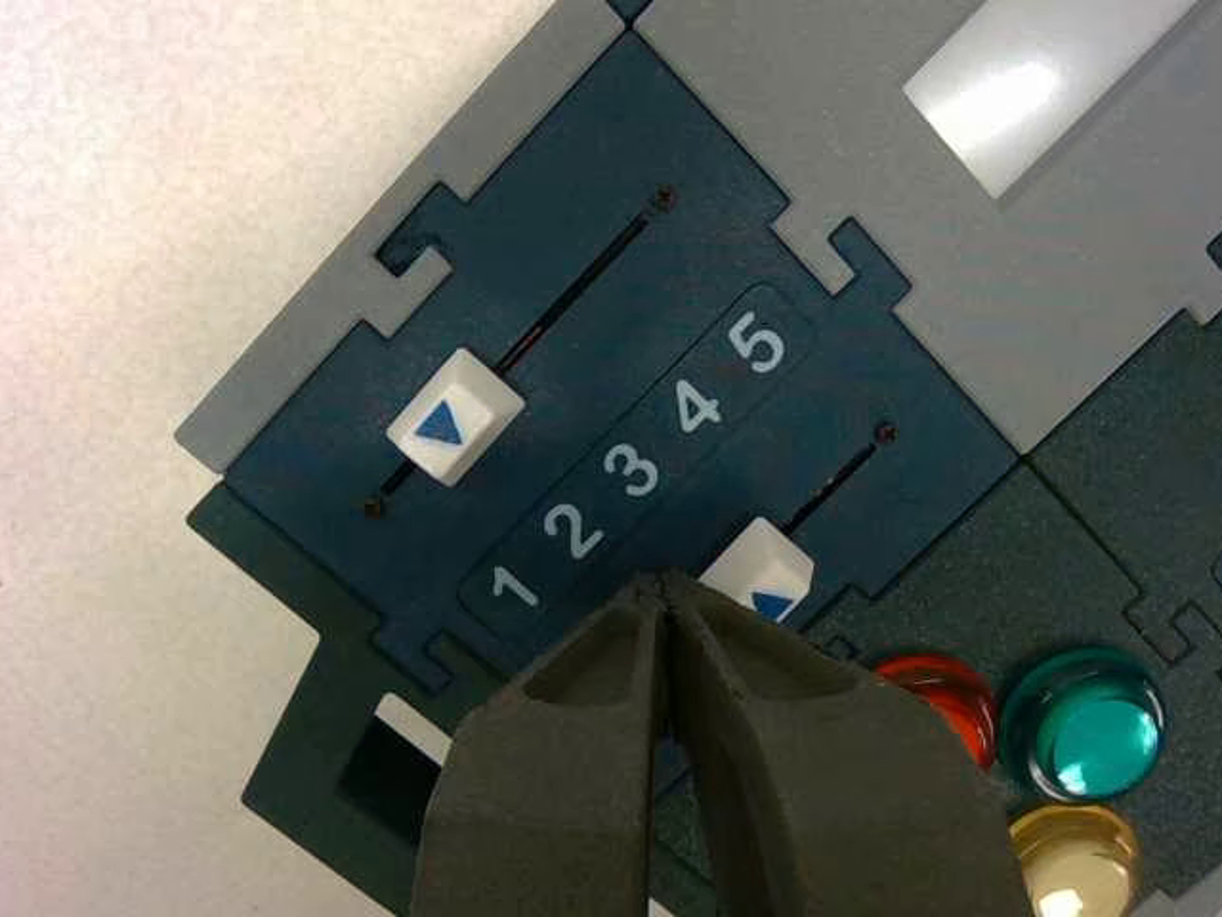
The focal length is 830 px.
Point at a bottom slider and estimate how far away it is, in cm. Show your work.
Pixel: (760, 575)
Edge pixels: (727, 544), (797, 607)
Span in the image = √((797 − 727)² + (607 − 544)²) = 94 px
Actual span ≈ 1.6 cm
Distance from the camera = focal length × actual span ÷ span in the image = 830 × 1.6 ÷ 94 = 14.1 cm
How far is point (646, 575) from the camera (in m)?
0.142
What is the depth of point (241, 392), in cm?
13.7
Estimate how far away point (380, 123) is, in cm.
21.0
